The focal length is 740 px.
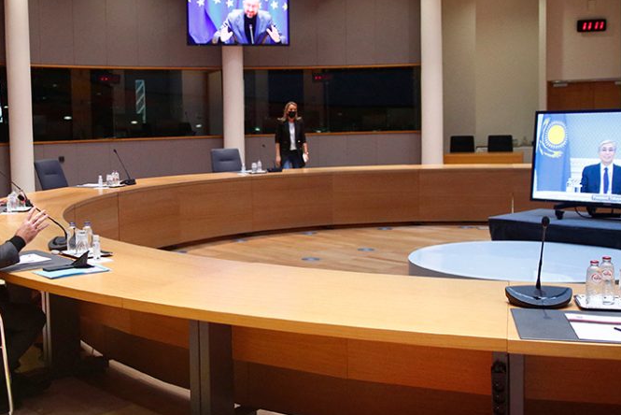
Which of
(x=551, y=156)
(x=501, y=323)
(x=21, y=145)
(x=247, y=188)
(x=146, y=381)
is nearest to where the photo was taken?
(x=501, y=323)

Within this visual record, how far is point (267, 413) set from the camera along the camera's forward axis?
11.2 feet

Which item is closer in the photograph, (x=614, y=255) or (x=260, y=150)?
(x=614, y=255)

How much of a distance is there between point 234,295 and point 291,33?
9891mm

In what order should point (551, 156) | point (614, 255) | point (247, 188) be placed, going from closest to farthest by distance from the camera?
point (614, 255), point (551, 156), point (247, 188)

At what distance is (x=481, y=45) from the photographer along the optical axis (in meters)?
14.0

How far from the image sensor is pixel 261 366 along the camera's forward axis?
322 centimetres

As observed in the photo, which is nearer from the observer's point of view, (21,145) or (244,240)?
(244,240)

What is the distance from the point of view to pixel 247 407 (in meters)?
3.25

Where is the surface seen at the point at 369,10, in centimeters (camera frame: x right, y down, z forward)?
(97, -326, 1228)

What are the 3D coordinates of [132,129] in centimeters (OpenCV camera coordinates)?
(-281, -123, 1151)

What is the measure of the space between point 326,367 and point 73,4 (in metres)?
9.21

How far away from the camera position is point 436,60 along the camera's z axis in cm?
1196

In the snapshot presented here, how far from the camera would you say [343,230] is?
884 cm

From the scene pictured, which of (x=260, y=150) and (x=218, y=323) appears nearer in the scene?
(x=218, y=323)

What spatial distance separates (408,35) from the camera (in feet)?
40.4

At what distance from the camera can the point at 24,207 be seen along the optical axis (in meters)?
5.52

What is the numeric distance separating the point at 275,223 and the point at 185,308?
5.89 meters

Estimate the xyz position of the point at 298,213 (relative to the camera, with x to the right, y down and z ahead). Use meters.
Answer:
(-0.14, 0.07, 8.68)

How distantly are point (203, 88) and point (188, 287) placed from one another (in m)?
9.52

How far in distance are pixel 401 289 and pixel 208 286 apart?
0.77 metres

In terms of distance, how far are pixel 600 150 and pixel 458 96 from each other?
8.49 metres

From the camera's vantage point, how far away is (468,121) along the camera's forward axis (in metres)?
13.9
